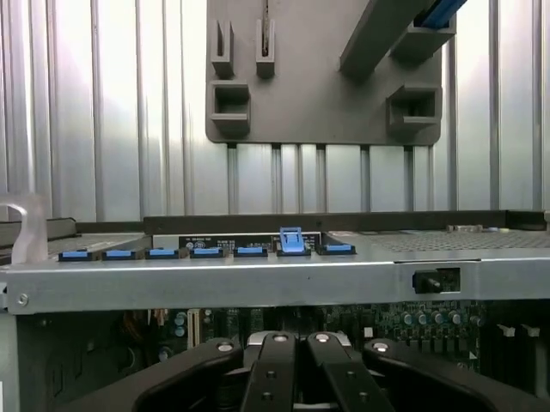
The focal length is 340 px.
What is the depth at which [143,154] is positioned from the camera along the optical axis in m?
0.301

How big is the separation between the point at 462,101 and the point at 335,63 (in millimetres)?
121

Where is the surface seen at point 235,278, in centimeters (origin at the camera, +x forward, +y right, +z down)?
(13.4, -1.5, 2.7)

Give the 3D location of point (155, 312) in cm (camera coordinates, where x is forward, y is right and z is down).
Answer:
(25.2, -8.8, 7.6)

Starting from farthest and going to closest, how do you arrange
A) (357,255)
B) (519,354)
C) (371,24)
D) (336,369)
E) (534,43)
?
(534,43) > (519,354) > (371,24) > (357,255) > (336,369)

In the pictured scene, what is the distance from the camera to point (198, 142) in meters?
0.302

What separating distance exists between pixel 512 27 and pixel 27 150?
0.452 m

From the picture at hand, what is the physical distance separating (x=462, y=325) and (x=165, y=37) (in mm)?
363

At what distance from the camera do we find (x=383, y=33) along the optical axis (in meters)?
0.222

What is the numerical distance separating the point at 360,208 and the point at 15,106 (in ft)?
1.063

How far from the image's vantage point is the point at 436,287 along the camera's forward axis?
0.133 meters

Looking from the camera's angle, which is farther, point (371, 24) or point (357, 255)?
point (371, 24)

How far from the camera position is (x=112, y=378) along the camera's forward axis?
8.67 inches

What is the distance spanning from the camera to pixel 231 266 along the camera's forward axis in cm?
13.5

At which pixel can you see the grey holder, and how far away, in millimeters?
(327, 103), 299 millimeters

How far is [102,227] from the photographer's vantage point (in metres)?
0.297

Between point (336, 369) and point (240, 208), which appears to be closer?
point (336, 369)

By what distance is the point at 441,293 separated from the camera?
5.38 inches
